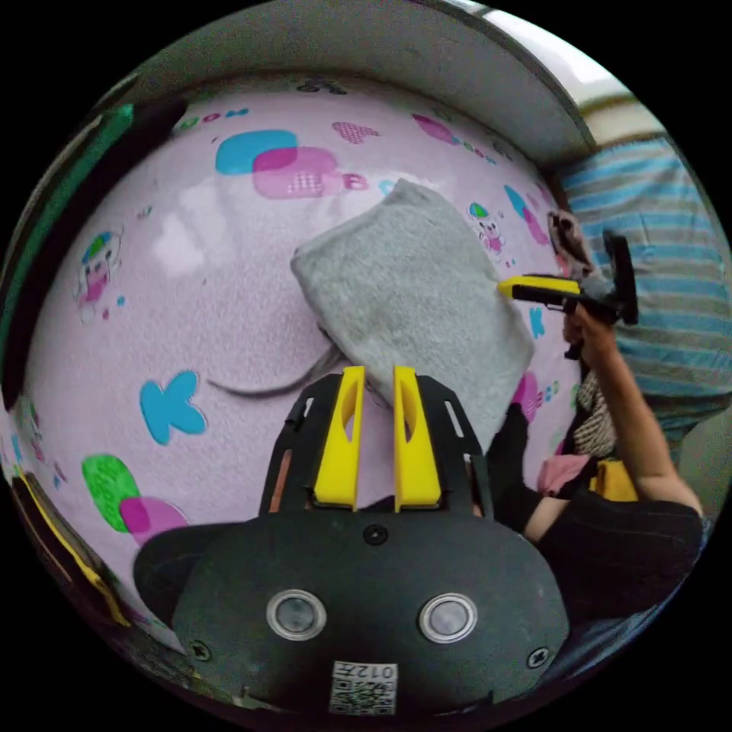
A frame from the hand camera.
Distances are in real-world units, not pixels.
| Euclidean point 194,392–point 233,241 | 19.2 centimetres |
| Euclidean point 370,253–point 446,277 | 10.9 centimetres |
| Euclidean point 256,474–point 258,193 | 37.8 centimetres |
